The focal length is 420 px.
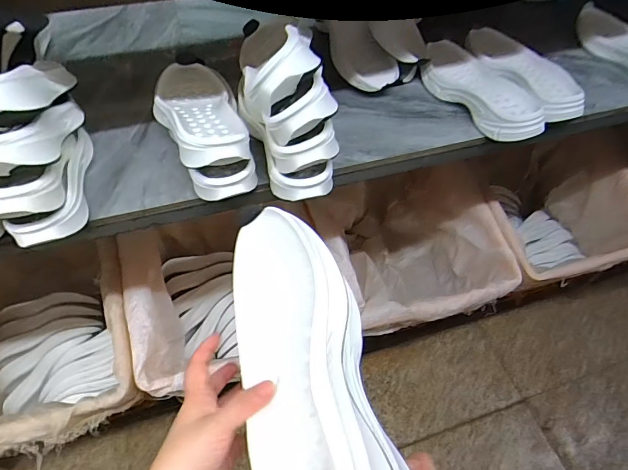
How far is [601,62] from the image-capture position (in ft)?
2.622

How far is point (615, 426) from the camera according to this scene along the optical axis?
1.291m

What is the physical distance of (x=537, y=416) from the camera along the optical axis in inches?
52.28

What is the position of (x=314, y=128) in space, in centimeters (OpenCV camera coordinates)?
(0.1, -12.9, 50.8)

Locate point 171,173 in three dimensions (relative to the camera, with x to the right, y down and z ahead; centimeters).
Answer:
(-21.7, -9.3, 63.5)

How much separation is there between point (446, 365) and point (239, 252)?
121.8 cm

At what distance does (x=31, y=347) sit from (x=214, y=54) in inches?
37.23

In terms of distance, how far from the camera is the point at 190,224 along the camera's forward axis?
1289 mm

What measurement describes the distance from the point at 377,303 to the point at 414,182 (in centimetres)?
55.7

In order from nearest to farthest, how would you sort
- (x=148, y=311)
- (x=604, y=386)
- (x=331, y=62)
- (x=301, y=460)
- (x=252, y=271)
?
(x=301, y=460) < (x=252, y=271) < (x=331, y=62) < (x=148, y=311) < (x=604, y=386)

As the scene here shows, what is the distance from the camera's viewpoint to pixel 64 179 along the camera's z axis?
0.546 metres

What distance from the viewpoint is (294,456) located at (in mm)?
300

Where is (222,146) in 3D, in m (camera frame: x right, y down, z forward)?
(-0.114, -0.110, 0.523)

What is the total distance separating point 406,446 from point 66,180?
1201mm

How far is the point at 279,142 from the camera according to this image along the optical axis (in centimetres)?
53.9

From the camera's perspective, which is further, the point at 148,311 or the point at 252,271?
the point at 148,311

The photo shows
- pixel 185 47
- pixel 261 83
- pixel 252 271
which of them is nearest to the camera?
pixel 252 271

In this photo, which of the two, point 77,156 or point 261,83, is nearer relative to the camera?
point 261,83

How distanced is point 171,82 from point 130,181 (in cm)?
18.3

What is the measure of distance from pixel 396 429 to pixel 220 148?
1.147 metres

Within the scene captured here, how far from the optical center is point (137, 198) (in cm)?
60.5

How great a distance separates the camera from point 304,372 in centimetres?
33.4
